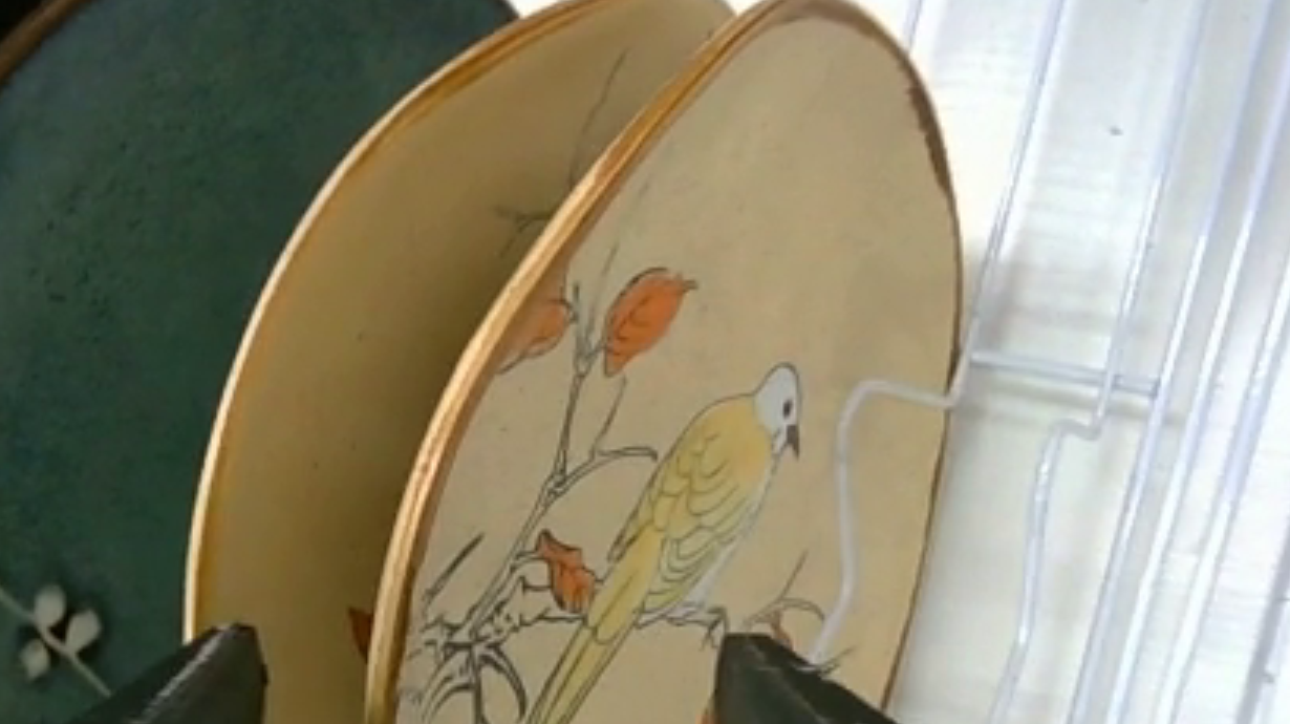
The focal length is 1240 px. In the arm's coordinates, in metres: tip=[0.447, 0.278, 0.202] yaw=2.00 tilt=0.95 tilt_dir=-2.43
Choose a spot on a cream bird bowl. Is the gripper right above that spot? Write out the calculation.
Cream bird bowl: pixel (681, 583)
Where the gripper would land: (570, 634)
Error right in the picture ≈ 0.009 m
Error up in the picture ≈ 0.006 m
Picture right, in the arm's axes = (cos(yaw), sin(yaw)) = (cos(2.00), sin(2.00)) = (-0.416, 0.909)
Picture up, in the arm's axes = (-sin(yaw), cos(yaw)) = (-0.909, -0.416)
Move = error right × picture right + error up × picture up = 0.009 × (-0.416, 0.909) + 0.006 × (-0.909, -0.416) = (-0.009, 0.006) m
New position = tip + move = (0.447, 0.278) + (-0.009, 0.006) = (0.438, 0.284) m
Distance to move = √((-0.009)² + 0.006²) = 0.011 m
Lined up (within 0.02 m)? 0.011 < 0.02, so yes
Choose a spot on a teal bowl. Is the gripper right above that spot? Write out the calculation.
Teal bowl: pixel (89, 360)
Where the gripper would land: (570, 634)
Error right in the picture ≈ -0.074 m
Error up in the picture ≈ 0.042 m
Picture right, in the arm's axes = (cos(yaw), sin(yaw)) = (cos(2.00), sin(2.00)) = (-0.416, 0.909)
Picture up, in the arm's axes = (-sin(yaw), cos(yaw)) = (-0.909, -0.416)
Move = error right × picture right + error up × picture up = -0.074 × (-0.416, 0.909) + 0.042 × (-0.909, -0.416) = (-0.007, -0.085) m
New position = tip + move = (0.447, 0.278) + (-0.007, -0.085) = (0.440, 0.193) m
Distance to move = √((-0.007)² + (-0.085)²) = 0.085 m
Lined up (within 0.02 m)? 0.085 ≥ 0.02, so no
